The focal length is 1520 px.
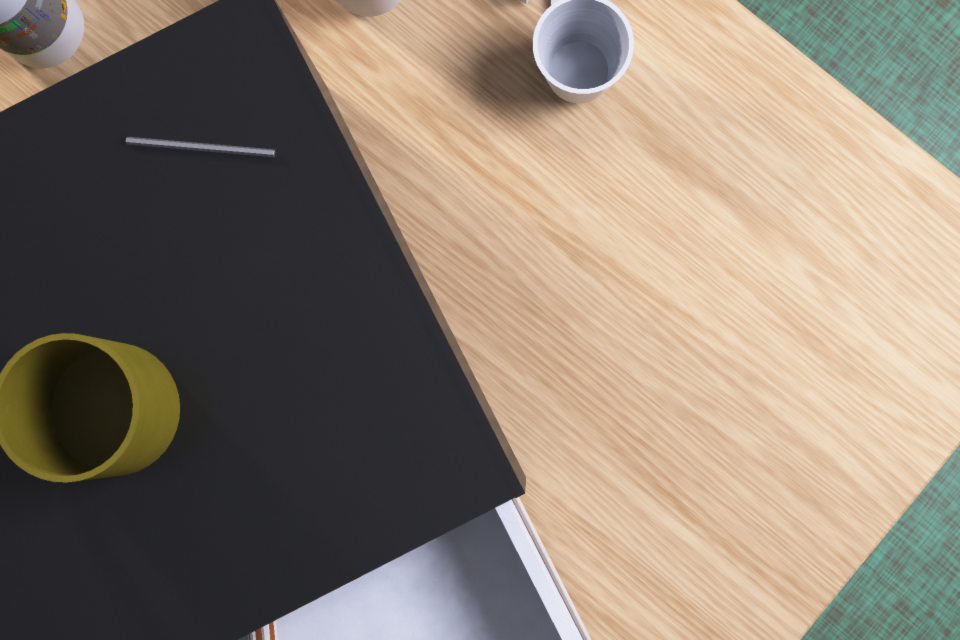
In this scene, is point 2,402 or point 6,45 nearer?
point 2,402

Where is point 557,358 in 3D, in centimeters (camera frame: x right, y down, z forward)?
(5.4, 2.7, 106.3)

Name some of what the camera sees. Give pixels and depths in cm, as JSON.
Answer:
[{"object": "cup", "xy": [582, 47], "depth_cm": 107.4}]

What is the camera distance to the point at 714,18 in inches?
42.37

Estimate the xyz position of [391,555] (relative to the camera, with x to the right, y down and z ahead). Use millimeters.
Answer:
(-47, 125, 806)

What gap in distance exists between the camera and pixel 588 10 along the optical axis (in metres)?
1.020

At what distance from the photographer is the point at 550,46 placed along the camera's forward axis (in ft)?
3.447

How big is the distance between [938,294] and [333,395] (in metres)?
0.470

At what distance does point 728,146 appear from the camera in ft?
3.510

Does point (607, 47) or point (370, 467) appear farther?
point (607, 47)

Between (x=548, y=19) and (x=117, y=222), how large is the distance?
1.109ft

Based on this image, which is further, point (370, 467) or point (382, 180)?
point (382, 180)

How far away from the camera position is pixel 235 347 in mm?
816

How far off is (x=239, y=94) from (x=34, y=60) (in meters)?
0.307

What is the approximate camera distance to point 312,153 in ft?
2.697

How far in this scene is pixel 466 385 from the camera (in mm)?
810

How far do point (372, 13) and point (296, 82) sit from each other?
0.262m

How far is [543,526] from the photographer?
3.464 ft
